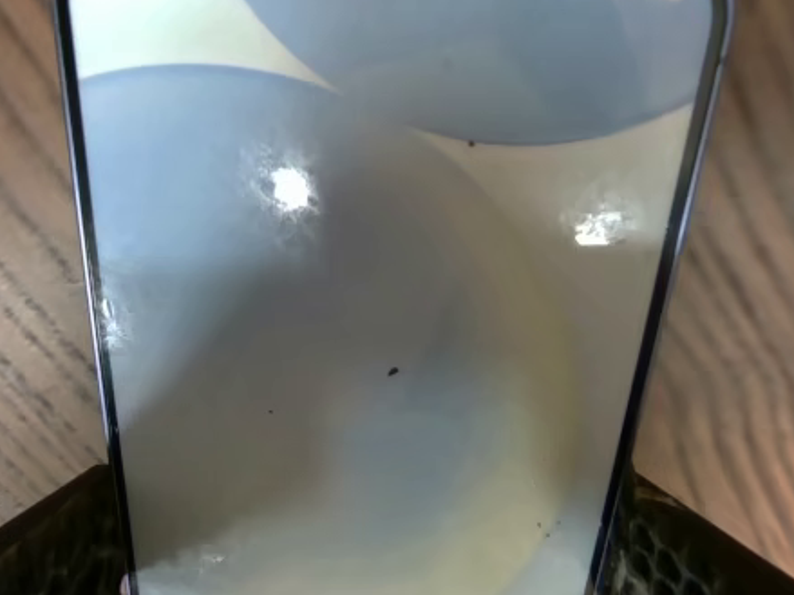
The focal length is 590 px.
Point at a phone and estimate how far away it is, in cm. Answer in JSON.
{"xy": [386, 143], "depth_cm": 7.0}
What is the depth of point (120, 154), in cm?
7.2
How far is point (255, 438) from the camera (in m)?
0.08
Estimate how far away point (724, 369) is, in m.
0.09
